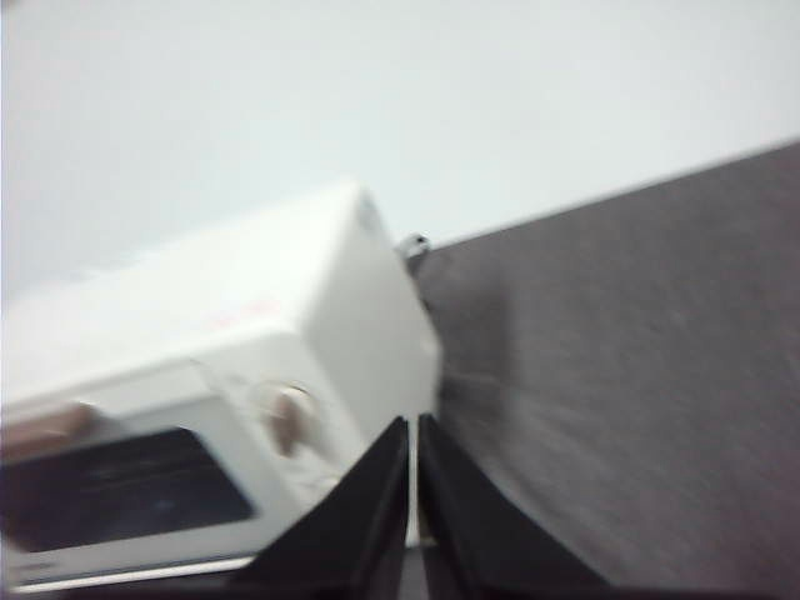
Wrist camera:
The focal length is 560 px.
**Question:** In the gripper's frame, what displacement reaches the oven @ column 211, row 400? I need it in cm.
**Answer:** Shift 11.2 centimeters to the left, 9.6 centimeters down and 17.0 centimeters forward.

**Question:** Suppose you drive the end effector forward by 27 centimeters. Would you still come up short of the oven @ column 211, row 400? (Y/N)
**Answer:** N.

